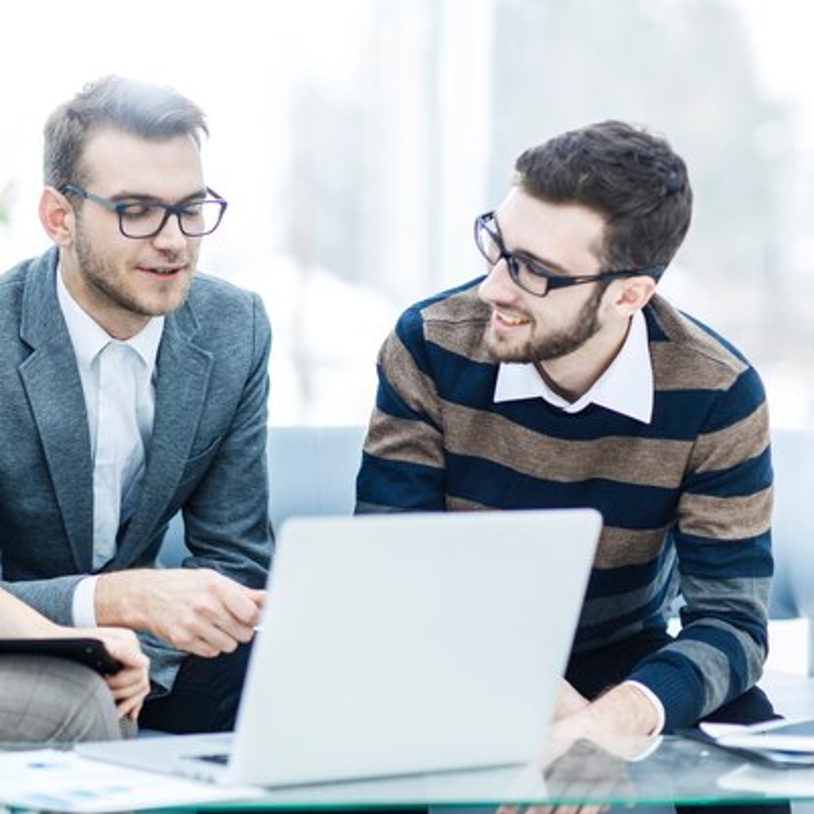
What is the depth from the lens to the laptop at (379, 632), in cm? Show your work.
Edge pixels: (208, 776), (599, 517)
Actual size across the line of sight ≈ 34.9 cm
Size in the image = sqrt((599 - 208)^2 + (776 - 517)^2) = 469 px
Focal length ≈ 2980 px
Distance = focal length * actual size / size in the image = 2980 * 34.9 / 469 = 221.8 cm
